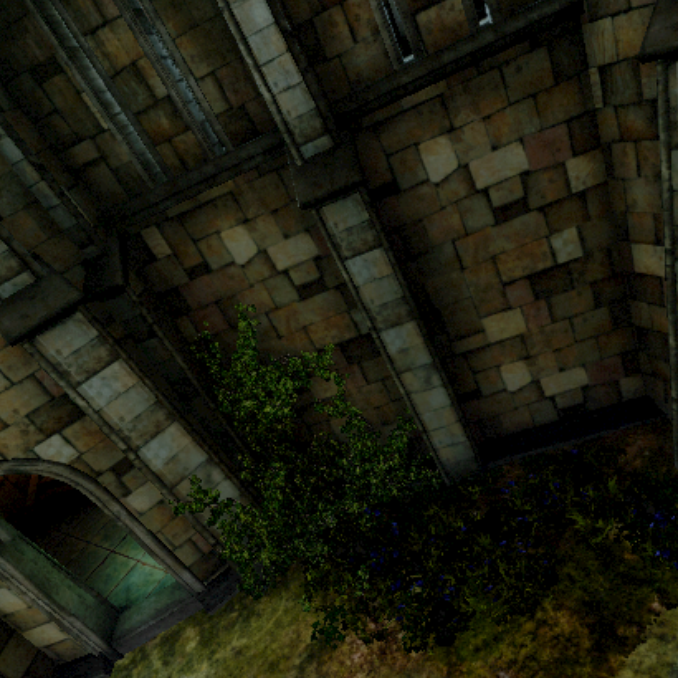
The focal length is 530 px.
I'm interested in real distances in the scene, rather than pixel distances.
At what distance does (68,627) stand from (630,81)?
1122 centimetres

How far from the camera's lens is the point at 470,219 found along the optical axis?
727 centimetres

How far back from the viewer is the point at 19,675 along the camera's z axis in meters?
8.80

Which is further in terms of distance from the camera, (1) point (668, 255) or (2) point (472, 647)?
(2) point (472, 647)

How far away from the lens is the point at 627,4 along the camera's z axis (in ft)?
17.9

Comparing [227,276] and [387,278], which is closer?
[387,278]

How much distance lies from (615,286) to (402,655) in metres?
5.91

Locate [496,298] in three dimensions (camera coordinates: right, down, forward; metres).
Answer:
(2.37, -0.58, 7.68)

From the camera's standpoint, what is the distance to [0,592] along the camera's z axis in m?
8.67

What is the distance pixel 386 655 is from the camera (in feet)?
22.0

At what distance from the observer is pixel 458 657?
6.20 metres

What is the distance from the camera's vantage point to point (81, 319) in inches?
299

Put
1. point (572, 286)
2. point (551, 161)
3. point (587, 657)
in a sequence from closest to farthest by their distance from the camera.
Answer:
point (587, 657)
point (551, 161)
point (572, 286)

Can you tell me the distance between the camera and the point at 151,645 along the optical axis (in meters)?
9.20

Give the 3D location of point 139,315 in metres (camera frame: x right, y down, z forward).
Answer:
(-2.83, -0.30, 8.22)

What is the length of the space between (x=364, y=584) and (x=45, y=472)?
16.0ft

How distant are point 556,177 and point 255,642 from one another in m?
8.08

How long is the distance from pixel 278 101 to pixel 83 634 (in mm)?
8795

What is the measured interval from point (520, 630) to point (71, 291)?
23.6ft

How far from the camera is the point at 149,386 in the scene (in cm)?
798

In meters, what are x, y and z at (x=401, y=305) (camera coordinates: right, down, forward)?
(0.91, -0.45, 7.44)

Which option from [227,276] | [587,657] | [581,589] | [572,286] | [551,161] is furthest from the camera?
[227,276]

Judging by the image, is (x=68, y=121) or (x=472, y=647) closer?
(x=472, y=647)
